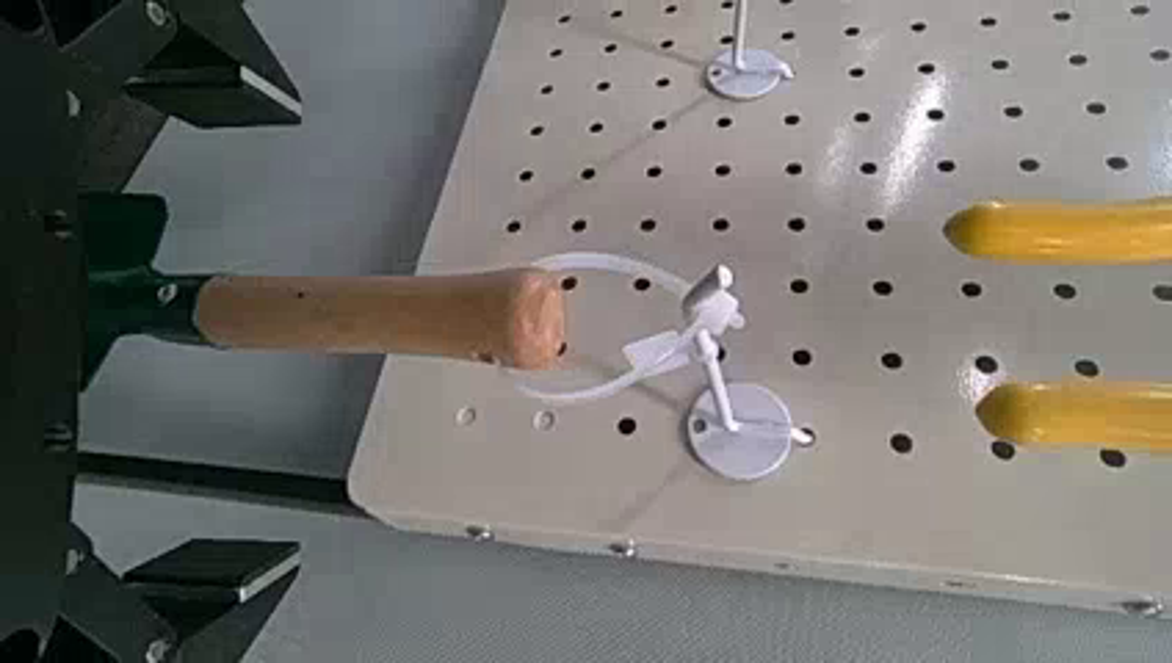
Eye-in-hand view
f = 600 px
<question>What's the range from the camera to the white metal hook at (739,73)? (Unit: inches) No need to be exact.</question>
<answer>11 inches</answer>
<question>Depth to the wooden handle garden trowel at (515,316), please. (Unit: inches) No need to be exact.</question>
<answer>4 inches</answer>
